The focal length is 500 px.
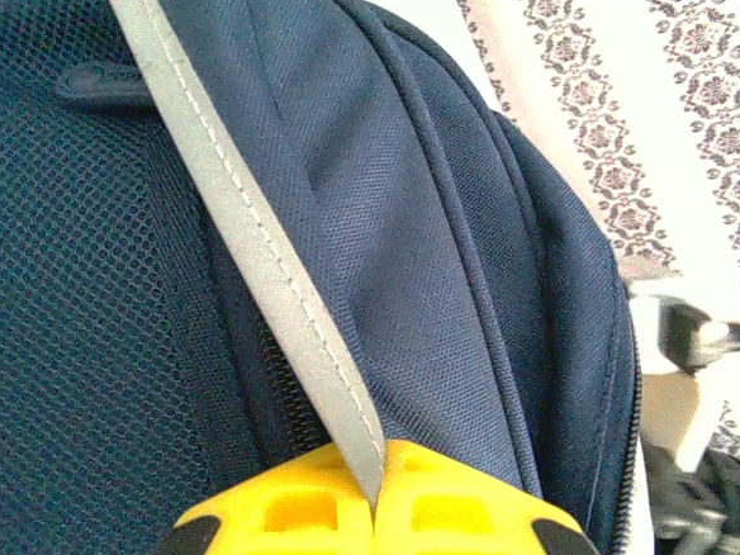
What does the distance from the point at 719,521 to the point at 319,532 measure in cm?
20.2

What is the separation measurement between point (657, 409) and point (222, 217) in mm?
195

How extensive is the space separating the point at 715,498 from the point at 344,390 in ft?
0.674

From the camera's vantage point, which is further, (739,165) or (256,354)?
(739,165)

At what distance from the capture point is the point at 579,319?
12.7 cm

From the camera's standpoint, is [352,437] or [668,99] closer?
[352,437]

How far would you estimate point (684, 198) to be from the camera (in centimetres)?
61.4

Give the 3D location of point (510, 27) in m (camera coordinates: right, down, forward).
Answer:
(0.187, -0.335, 0.665)

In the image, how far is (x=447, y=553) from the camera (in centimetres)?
5.8

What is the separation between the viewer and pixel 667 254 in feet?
2.151

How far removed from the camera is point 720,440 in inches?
27.92

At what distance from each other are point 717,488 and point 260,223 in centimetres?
22.8

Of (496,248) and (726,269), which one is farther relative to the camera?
(726,269)

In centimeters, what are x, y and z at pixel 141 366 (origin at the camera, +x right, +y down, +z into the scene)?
(-4.2, 1.6, 9.1)

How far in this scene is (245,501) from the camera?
0.068 metres

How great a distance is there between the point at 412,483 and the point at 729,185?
0.668 metres

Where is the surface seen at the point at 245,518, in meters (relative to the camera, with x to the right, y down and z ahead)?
(-0.016, 0.031, 0.064)

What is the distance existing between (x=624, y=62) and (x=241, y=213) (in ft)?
2.187

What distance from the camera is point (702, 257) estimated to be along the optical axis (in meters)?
0.629

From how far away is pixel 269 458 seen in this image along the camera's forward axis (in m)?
0.089

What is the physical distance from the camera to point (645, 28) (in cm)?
56.8

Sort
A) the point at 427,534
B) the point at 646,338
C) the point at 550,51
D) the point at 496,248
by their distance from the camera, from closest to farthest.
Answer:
the point at 427,534 → the point at 496,248 → the point at 646,338 → the point at 550,51

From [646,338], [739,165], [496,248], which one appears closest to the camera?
[496,248]
